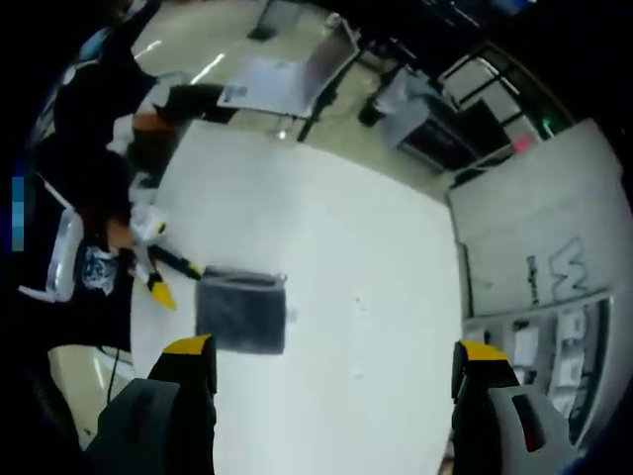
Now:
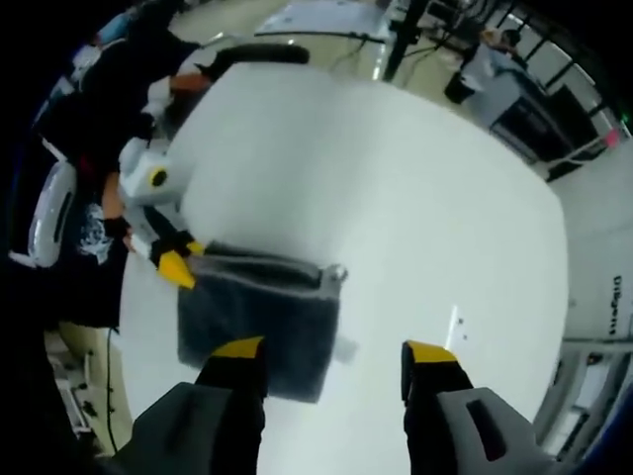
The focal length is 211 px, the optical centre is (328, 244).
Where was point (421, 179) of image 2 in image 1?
[324, 216]
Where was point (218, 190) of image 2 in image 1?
[202, 232]
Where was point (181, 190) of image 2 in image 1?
[174, 232]
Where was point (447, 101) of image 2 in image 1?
[360, 124]
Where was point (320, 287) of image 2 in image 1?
[275, 284]
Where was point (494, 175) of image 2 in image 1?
[379, 203]
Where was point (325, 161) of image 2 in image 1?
[266, 211]
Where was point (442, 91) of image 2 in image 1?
[356, 118]
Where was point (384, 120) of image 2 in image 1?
[301, 176]
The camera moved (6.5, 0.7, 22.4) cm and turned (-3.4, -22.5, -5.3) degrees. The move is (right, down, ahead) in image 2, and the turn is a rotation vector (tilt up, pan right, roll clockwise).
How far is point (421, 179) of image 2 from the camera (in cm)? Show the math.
In image 1: (324, 216)
Lens distortion: too large to triangulate
Estimated depth ≈ 32.5 cm
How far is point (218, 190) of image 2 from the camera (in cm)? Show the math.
In image 1: (202, 232)
Lens distortion: too large to triangulate
Estimated depth ≈ 28.3 cm
